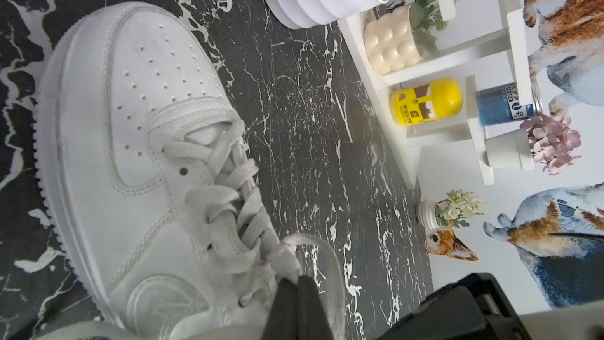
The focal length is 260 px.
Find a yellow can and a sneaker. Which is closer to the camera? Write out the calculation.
Yellow can: at (429, 102), depth ~ 49.1 cm
Sneaker: at (178, 256), depth ~ 12.3 cm
Depths: 12.3 < 49.1
Closer: sneaker
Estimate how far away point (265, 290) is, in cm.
11.6
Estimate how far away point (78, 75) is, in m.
0.129
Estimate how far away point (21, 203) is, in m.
0.133
